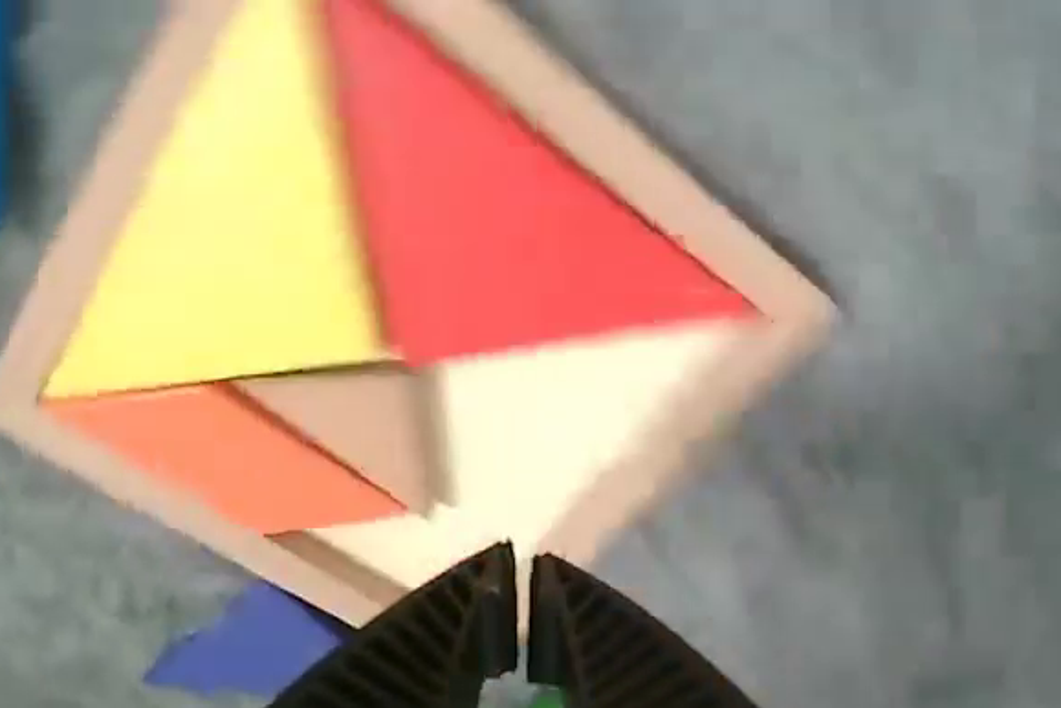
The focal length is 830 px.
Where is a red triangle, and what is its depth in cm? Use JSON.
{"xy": [503, 248], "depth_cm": 15.4}
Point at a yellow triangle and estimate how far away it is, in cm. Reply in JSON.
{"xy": [233, 274], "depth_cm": 15.9}
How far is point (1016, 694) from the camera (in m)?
0.213
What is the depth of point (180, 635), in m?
0.206
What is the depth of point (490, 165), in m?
0.148
